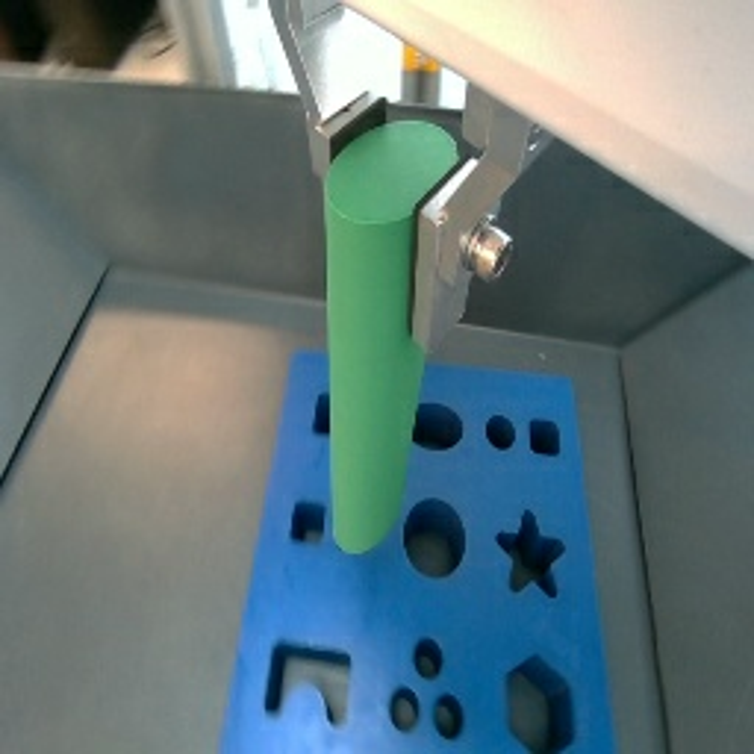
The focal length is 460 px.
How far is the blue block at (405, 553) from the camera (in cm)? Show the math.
Actual size ~ 22.6 cm
Endpoints: (257, 553), (590, 553)
Apparent size = 590 - 257 = 333 px
Depth = focal length * actual size / apparent size = 460 * 22.6 / 333 = 31.2 cm
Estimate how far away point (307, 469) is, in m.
0.34
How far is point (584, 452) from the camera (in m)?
0.40
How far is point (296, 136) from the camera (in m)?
0.38
